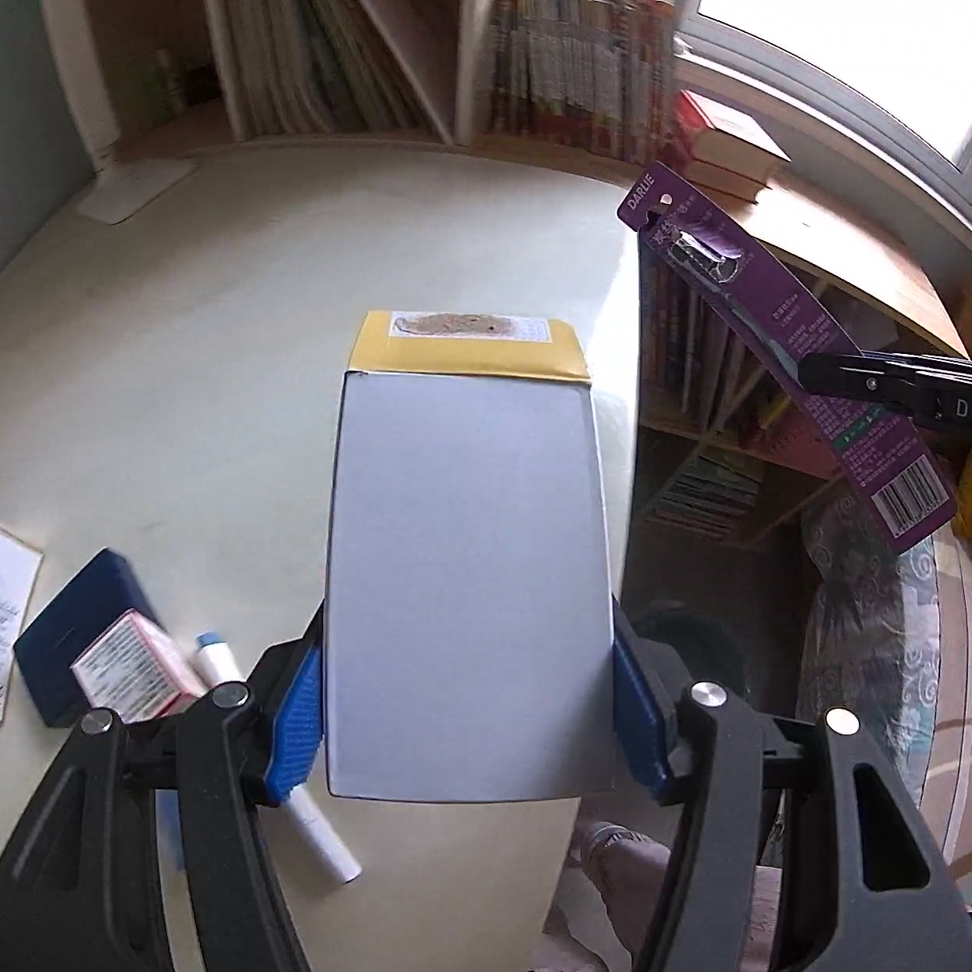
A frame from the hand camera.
in the image, relative to the white box seen at column 469, row 580, is the white tube seen at column 313, row 827 left or right?
=> left
if the fingers only open to 10cm, is the white box seen at column 469, row 580 too wide for them?
=> no
If the robot picked up the white tube seen at column 313, row 827 and set it down at the white box seen at column 469, row 580, would the object move farther from the camera or closer to the camera?
=> closer
